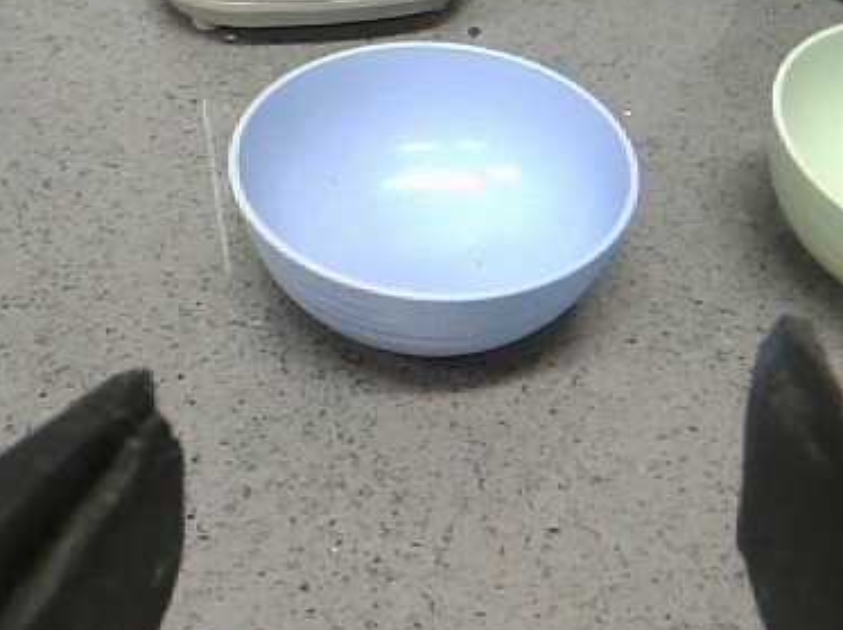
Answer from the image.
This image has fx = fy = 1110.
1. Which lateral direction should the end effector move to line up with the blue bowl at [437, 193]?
left
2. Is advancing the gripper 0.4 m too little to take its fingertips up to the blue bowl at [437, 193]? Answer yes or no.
No.
